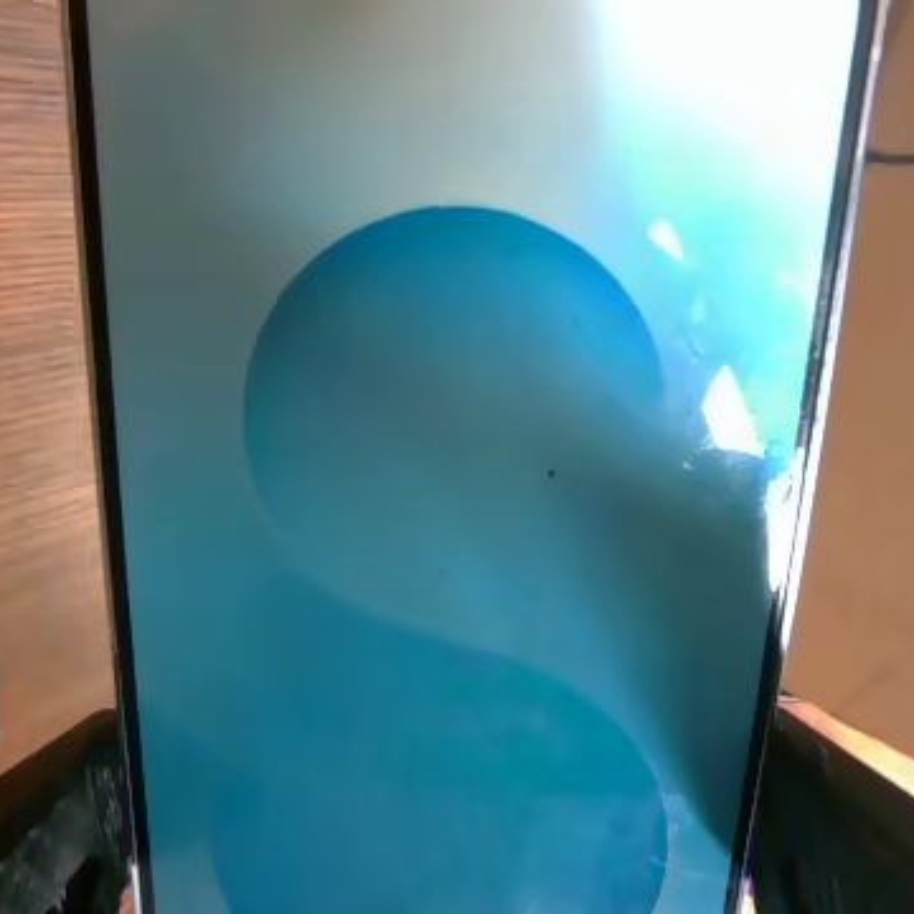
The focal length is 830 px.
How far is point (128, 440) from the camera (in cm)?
7.9
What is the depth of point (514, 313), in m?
0.077
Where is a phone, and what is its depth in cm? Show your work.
Location: (465, 217)
Endpoints: (100, 457), (816, 457)
Size in pixels = 816 - 100 = 716 px
Physical size ≈ 7.1 cm
Depth = focal length · physical size / size in pixels = 830 · 7.1 / 716 = 8.2 cm
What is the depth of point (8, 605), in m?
0.212
